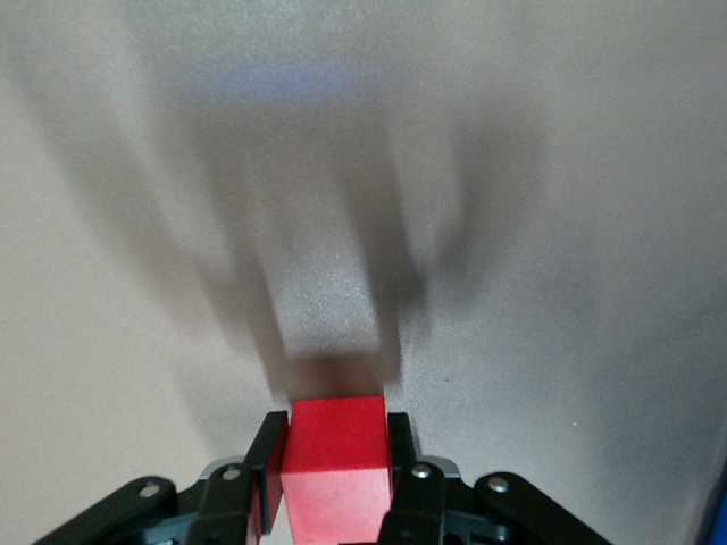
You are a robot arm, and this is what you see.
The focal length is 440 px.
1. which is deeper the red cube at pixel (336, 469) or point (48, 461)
Point (48, 461).
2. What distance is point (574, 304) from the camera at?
About 15.8 centimetres.
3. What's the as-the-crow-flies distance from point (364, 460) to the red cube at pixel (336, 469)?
About 0.9 centimetres.
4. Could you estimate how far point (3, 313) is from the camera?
About 14.9 centimetres.
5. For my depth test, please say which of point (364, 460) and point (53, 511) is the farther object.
Point (53, 511).
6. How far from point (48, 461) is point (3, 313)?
About 7.1 centimetres.
